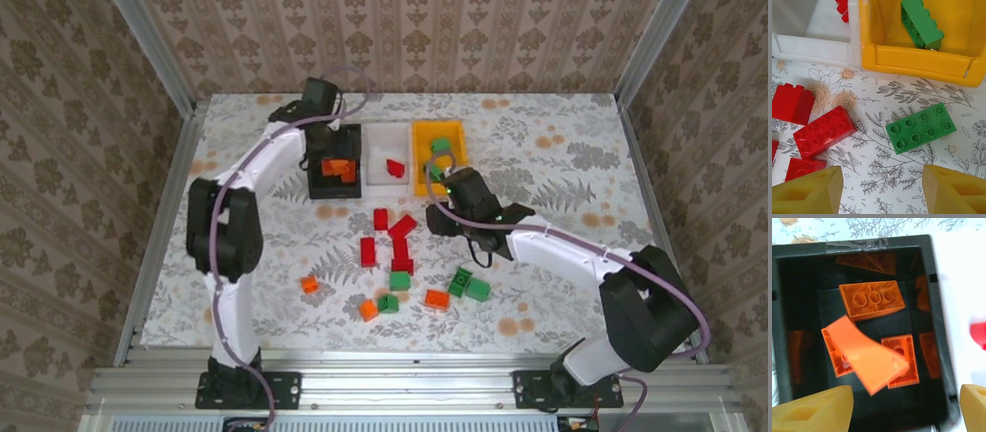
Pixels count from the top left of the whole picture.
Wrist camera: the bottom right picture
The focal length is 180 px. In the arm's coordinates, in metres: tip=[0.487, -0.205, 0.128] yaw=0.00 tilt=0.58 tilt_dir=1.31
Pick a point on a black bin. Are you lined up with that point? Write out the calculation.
Black bin: pixel (772, 309)
Spot straight below the gripper: (896, 377)
Gap right in the image ≈ -0.084 m
Gap up in the image ≈ 0.051 m
Image right, in the arm's axes = (cos(yaw), sin(yaw)) = (cos(0.00), sin(0.00)) = (1.000, 0.000)
Image up, in the arm's axes = (-sin(yaw), cos(yaw)) = (0.000, 1.000)
Move = gap right · image right + gap up · image up = -0.084 · (1.000, 0.000) + 0.051 · (0.000, 1.000) = (-0.084, 0.051) m
Target = tip + move = (0.487, -0.205) + (-0.084, 0.051) = (0.403, -0.154) m
Distance to move = √((-0.084)² + 0.051²) = 0.098 m
Lined up (within 0.02 m)? 0.098 ≥ 0.02, so no
